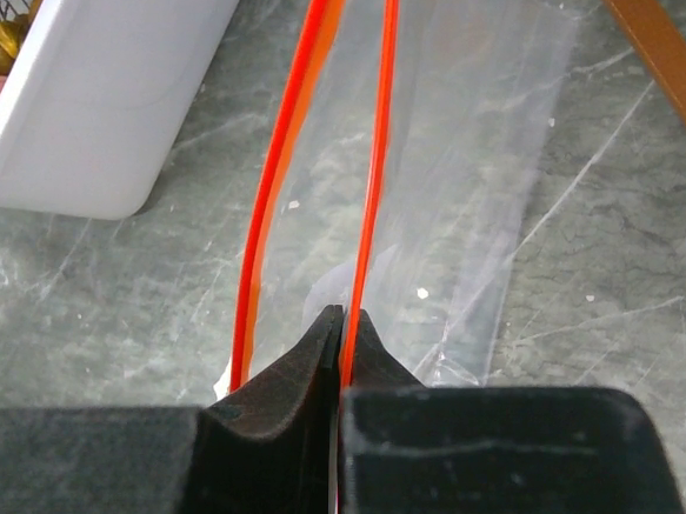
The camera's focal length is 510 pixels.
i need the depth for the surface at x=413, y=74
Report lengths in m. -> ~0.343 m.
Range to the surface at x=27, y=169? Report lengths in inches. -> ~11.8 in.
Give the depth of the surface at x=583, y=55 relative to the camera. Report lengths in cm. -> ~30.3 cm.
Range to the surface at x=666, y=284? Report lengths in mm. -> ~273 mm.
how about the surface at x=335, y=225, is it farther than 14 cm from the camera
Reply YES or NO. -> YES.
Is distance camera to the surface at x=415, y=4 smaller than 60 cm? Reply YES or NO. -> YES.
